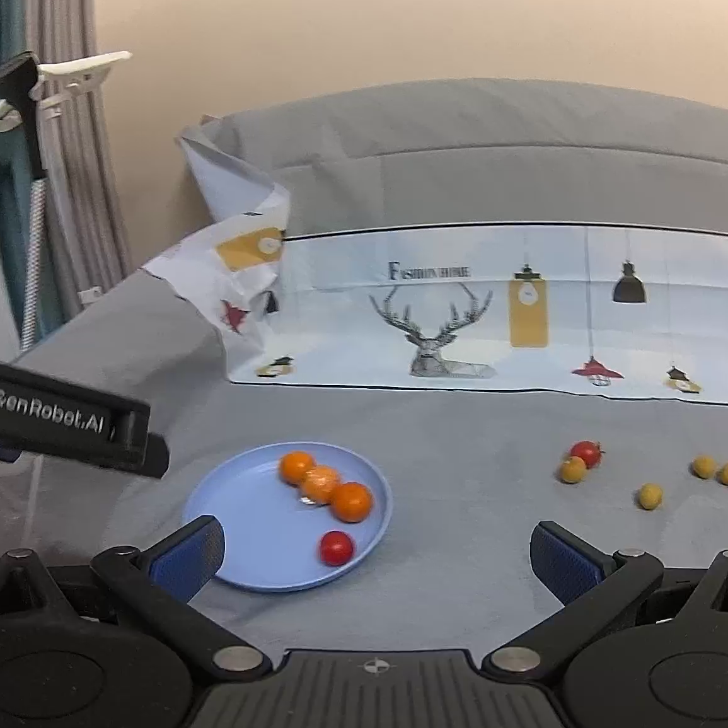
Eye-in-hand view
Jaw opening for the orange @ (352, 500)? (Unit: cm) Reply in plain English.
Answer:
Edge to edge, the orange @ (352, 500) spans 3.7 centimeters.
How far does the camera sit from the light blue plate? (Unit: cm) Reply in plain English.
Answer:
The z-distance from the camera to the light blue plate is 42.4 centimeters.
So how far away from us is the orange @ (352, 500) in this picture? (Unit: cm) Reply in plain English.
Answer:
Relative to the camera, the orange @ (352, 500) sits at a depth of 42.8 centimeters.
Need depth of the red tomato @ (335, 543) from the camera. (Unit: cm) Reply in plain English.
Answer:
The camera sees the red tomato @ (335, 543) at a depth of 38.7 centimeters.
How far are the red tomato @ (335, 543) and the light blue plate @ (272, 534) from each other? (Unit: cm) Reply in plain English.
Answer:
Straight-line distance, the red tomato @ (335, 543) to the light blue plate @ (272, 534): 7.3 centimeters.
